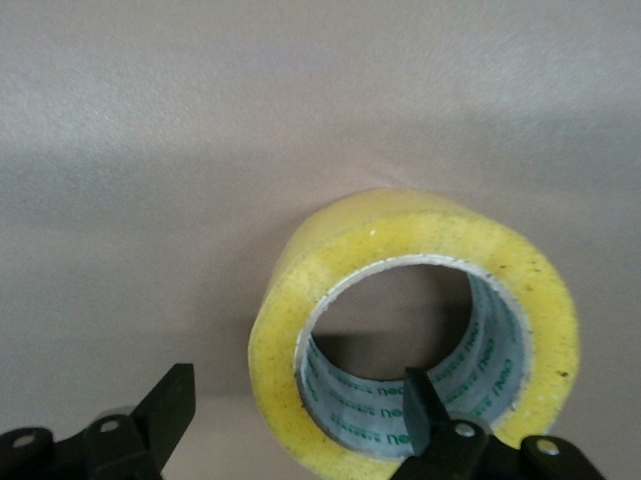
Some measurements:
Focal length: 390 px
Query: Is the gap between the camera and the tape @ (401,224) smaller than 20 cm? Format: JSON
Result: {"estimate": true}
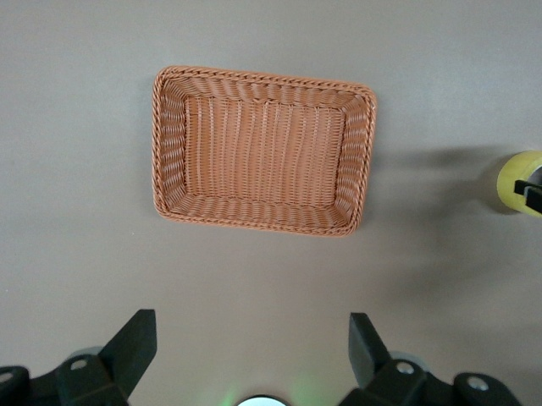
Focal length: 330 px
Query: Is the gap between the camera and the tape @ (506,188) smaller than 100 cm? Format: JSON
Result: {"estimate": true}
